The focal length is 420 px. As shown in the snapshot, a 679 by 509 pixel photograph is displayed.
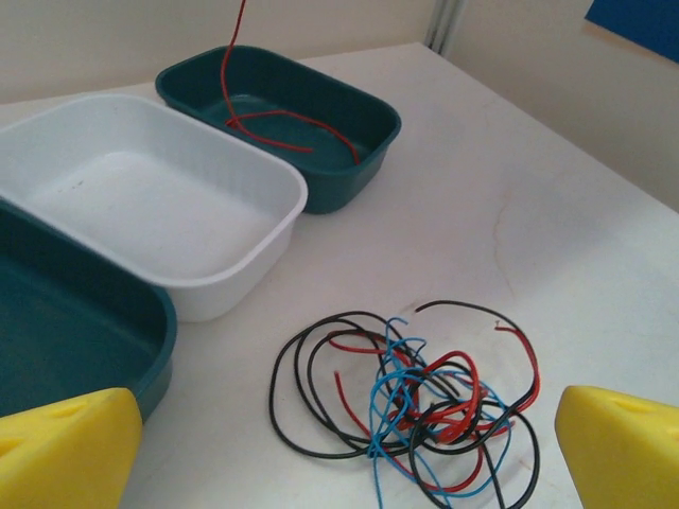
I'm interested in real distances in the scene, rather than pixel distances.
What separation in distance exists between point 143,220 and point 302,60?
15.65 inches

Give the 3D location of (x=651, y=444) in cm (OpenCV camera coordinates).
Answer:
(5.0, 3.1, 6.6)

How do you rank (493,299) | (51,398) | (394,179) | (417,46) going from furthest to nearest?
(417,46), (394,179), (493,299), (51,398)

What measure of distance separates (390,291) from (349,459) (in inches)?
5.83

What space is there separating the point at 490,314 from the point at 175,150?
1.116ft

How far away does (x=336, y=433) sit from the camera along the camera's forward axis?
279 millimetres

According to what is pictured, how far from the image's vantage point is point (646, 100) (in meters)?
0.573

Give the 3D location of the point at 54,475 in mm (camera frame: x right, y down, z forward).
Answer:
(-48, 37, 69)

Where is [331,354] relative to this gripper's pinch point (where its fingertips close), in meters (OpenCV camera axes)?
(-0.008, 0.043, 0.230)

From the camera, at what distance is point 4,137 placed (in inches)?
13.13

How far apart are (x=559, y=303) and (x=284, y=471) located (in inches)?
11.50

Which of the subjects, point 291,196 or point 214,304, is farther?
point 291,196

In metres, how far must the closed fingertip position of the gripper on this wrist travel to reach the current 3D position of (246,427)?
0.211

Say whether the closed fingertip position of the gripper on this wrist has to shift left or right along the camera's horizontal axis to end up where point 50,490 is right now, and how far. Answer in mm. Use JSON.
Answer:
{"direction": "left", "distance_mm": 49}

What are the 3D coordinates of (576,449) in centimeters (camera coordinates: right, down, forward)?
(5.0, 4.1, 8.7)

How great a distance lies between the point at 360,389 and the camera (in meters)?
0.308

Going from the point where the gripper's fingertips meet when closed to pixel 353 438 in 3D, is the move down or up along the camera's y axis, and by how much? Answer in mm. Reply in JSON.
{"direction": "down", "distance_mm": 89}

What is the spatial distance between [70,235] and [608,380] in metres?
0.427

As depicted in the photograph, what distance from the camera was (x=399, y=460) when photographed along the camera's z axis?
0.279 m

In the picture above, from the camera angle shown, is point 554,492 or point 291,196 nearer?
point 554,492

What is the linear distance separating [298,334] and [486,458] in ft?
0.512

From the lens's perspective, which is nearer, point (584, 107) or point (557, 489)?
point (557, 489)

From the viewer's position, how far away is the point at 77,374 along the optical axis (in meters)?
0.279

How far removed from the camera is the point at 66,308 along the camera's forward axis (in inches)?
12.14

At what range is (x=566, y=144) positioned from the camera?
60.2 cm

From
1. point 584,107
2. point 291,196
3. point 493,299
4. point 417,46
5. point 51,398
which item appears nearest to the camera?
point 51,398

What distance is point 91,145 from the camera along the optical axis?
0.404 m
